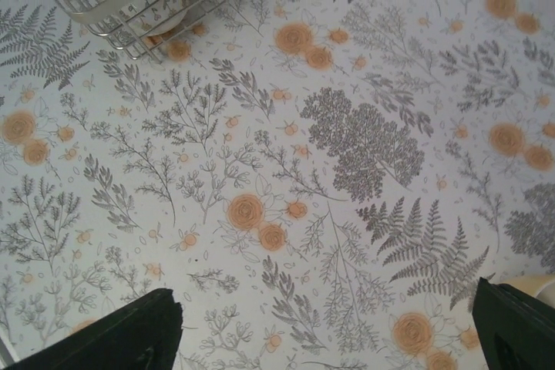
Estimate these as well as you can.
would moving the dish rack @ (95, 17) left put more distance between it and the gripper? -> Yep
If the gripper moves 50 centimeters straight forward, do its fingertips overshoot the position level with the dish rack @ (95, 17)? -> Yep
